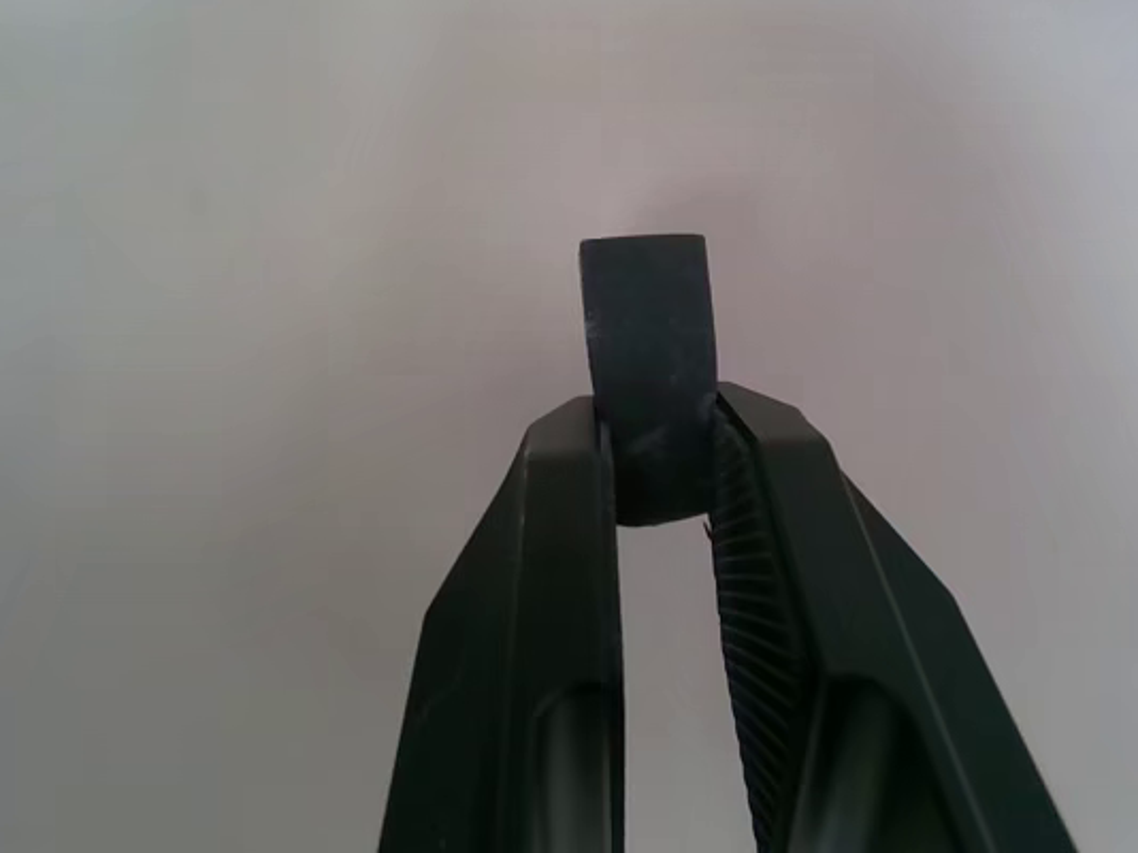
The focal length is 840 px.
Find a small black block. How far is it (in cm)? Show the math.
Position in the image: (648, 363)
Endpoints: (640, 234), (667, 521)
Apparent size = sqrt((667 - 640)**2 + (521 - 234)**2) = 288 px
Real size ~ 3.1 cm
Depth = focal length * real size / apparent size = 840 * 3.1 / 288 = 9.0 cm
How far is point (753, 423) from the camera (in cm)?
8.2
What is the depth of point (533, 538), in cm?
6.9
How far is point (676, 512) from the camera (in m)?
0.090
